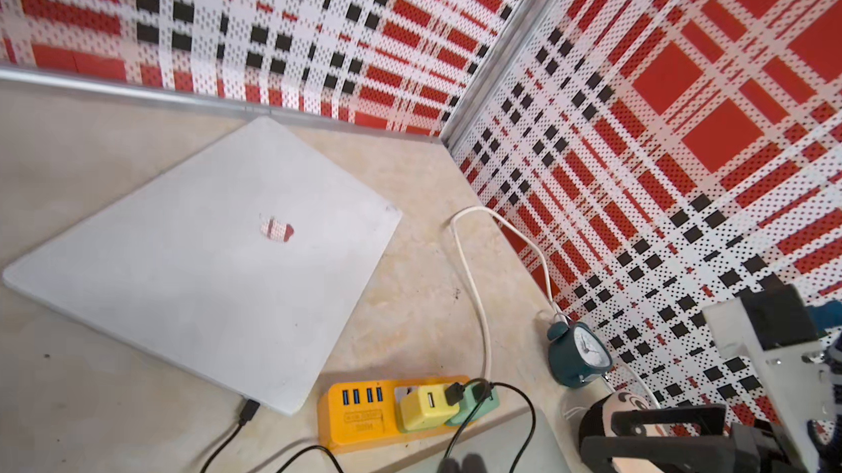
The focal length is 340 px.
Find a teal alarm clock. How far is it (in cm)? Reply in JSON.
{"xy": [578, 355], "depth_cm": 48.6}
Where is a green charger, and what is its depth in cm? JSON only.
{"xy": [467, 395], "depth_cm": 30.3}
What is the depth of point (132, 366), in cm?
24.6
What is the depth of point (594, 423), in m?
0.44
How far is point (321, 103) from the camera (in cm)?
55.5
